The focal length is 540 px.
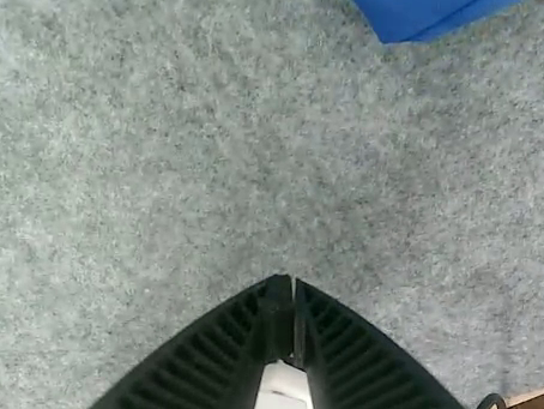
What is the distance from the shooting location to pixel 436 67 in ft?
0.63

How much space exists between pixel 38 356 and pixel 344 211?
6.44 inches

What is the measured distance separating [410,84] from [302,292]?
102 millimetres

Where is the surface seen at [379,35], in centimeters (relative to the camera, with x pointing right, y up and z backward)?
(3.5, 5.6, -17.6)

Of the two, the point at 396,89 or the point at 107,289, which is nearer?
the point at 396,89

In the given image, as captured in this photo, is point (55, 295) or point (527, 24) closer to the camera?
point (527, 24)

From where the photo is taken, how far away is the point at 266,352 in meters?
0.12

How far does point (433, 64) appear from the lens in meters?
0.19

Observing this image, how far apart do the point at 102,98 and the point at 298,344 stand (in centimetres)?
13.3

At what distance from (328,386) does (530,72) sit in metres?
0.15

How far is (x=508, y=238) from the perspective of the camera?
0.704 ft

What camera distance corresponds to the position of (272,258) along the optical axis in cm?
23.0

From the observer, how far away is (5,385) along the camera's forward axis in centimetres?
27.9

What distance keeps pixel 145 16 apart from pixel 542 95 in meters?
0.15

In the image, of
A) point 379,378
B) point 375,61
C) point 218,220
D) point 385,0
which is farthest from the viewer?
point 218,220

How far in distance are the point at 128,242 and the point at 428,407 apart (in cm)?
17.1

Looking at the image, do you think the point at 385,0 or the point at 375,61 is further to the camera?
the point at 375,61

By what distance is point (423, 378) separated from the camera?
0.09m

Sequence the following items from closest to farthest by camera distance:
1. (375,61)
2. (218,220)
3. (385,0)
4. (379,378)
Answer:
1. (379,378)
2. (385,0)
3. (375,61)
4. (218,220)

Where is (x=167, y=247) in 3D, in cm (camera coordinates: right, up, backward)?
(-4.4, -1.8, -23.3)

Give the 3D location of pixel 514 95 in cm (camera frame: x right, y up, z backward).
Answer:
(8.9, 4.0, -19.2)

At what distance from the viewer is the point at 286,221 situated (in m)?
0.22

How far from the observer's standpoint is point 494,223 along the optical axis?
21.3 cm
